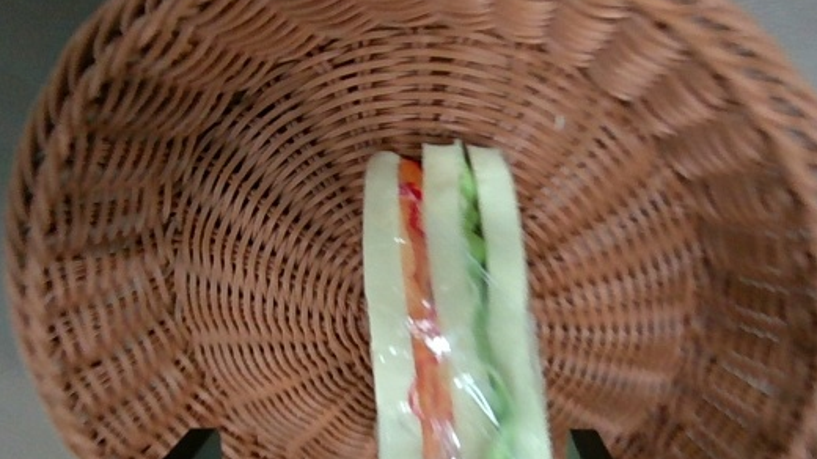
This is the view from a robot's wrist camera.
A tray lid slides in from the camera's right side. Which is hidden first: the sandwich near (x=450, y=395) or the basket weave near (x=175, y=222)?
the sandwich
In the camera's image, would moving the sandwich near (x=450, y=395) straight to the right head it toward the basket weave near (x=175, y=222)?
no
